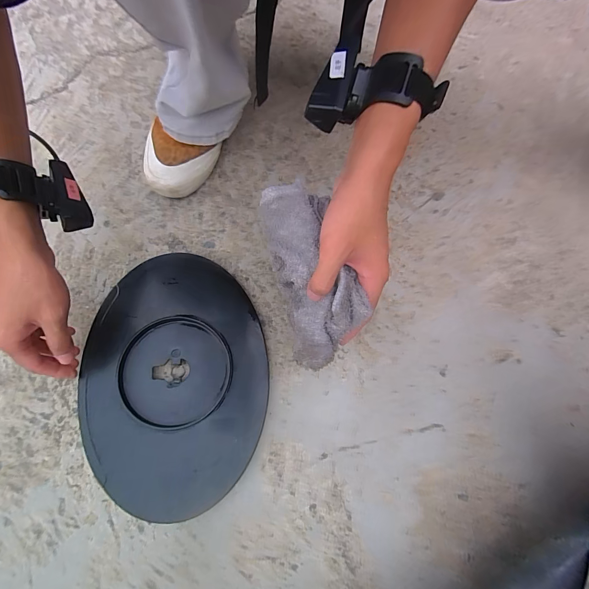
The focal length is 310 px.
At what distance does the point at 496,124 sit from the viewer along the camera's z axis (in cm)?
54.3

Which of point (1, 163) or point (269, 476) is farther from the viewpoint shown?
point (269, 476)

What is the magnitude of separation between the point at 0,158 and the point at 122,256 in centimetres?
18.2

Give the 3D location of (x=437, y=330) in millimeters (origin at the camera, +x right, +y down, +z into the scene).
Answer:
(187, 48, 424)

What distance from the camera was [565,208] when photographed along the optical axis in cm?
50.0

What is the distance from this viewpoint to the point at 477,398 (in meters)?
0.40

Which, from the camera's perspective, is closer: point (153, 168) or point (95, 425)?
point (95, 425)

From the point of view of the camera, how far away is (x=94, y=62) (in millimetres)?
544

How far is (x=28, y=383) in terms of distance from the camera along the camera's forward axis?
371 mm

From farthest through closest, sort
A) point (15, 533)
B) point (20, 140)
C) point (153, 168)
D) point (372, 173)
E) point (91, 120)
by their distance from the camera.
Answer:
1. point (91, 120)
2. point (153, 168)
3. point (15, 533)
4. point (20, 140)
5. point (372, 173)

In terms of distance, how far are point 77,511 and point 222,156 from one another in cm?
50.2

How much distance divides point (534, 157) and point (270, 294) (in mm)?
474

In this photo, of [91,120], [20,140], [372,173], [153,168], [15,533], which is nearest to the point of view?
[372,173]

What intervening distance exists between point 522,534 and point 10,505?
1.854ft

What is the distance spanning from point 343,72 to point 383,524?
1.470ft

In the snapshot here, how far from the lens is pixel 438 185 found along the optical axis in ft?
1.63

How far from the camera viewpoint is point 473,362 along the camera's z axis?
0.41m

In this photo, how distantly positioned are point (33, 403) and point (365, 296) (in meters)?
0.41

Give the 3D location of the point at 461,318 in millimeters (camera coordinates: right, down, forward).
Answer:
(221, 33, 432)

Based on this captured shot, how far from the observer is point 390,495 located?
1.165ft

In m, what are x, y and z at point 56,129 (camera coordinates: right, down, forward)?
(-0.379, -0.261, 0.481)

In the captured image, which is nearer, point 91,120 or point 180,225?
point 180,225

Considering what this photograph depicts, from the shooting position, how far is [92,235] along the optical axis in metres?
0.44
